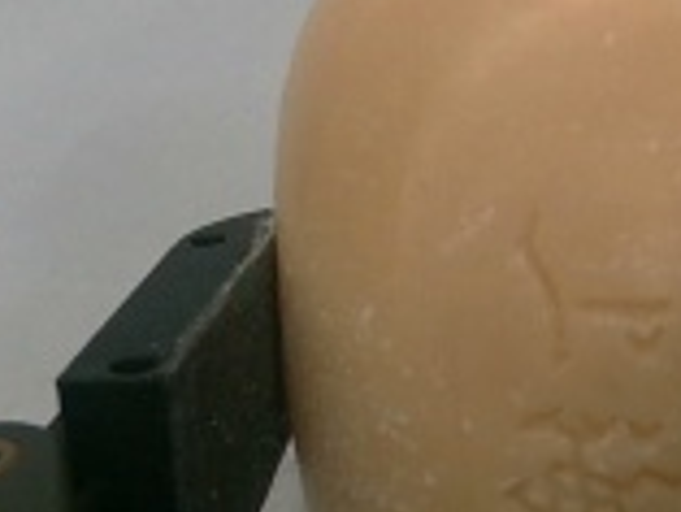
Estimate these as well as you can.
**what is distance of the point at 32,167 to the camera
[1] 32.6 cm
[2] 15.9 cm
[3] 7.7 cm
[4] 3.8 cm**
[2]

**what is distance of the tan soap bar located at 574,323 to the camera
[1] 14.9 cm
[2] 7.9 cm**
[2]

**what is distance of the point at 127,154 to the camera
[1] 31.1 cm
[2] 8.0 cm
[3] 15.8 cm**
[3]

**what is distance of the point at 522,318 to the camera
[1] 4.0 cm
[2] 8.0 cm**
[2]

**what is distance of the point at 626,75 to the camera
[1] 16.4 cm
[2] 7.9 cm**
[2]

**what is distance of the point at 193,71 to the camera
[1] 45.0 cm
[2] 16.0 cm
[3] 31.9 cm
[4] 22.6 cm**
[2]

